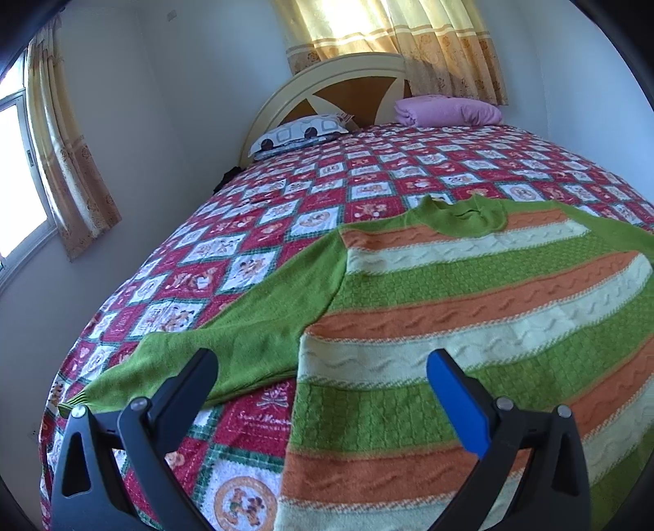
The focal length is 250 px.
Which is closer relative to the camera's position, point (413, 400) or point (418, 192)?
point (413, 400)

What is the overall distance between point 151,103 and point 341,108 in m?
1.487

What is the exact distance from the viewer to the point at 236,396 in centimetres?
18.9

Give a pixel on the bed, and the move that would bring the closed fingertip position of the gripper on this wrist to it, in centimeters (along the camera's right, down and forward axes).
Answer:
(285, 213), offset (-6.5, -16.2, 34.5)

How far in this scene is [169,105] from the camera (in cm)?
143.7

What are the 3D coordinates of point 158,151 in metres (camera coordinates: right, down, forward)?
(-1.198, -0.945, 1.417)

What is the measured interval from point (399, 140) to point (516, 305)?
2.923 ft

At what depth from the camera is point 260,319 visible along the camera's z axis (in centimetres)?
25.2

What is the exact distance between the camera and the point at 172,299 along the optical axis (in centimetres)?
35.5

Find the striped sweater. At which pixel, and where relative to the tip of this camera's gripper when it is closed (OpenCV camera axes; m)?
[469, 310], offset (0.128, -0.008, 0.054)

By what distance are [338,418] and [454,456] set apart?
0.080 metres

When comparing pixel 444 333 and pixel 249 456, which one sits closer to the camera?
pixel 249 456

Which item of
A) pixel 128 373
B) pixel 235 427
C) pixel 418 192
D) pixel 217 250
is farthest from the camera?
pixel 217 250

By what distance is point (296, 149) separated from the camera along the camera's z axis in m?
1.279

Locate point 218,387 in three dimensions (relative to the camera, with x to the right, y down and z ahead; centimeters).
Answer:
(-8.8, 9.5, 19.2)

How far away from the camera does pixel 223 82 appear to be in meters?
1.345

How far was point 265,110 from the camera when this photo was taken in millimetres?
1453

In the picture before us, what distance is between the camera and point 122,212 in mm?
1132

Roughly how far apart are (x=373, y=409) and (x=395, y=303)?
100mm
